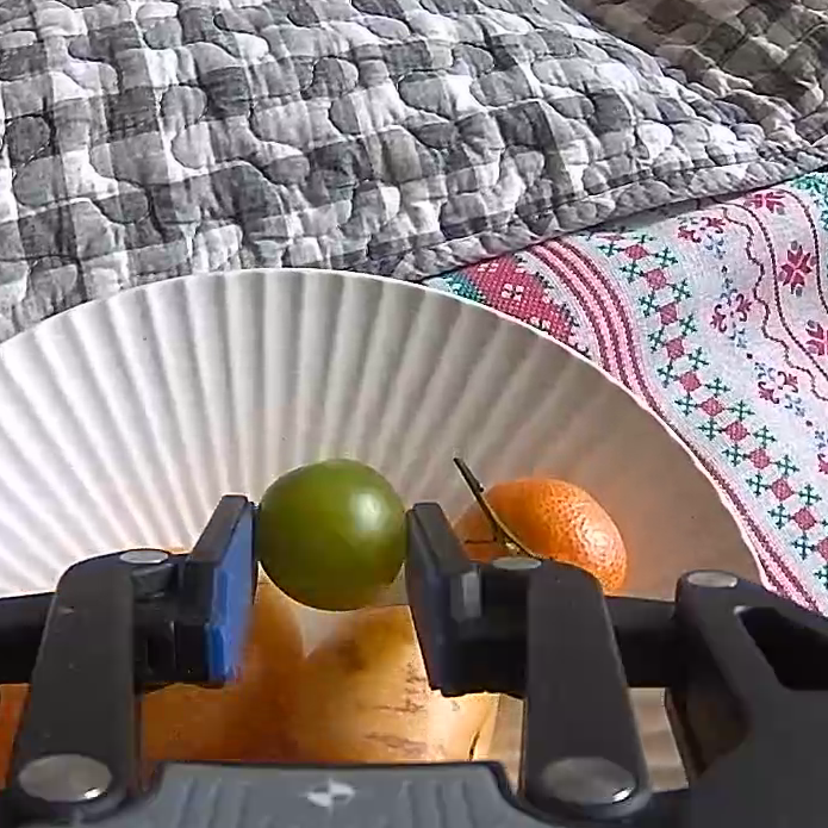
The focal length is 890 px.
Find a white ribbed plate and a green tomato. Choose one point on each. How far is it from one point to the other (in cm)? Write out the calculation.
White ribbed plate: at (100, 434), depth ≈ 21.3 cm
Green tomato: at (331, 524), depth ≈ 14.4 cm
Difference across the image ≈ 5.7 cm
Depth difference = 21.3 - 14.4 = 6.9 cm
Distance = sqrt(difference across the image^2 + depth difference^2) = sqrt(5.7^2 + 6.9^2) = 8.9 cm
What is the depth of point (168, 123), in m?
0.27
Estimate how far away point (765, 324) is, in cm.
26.7
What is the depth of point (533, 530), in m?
0.17
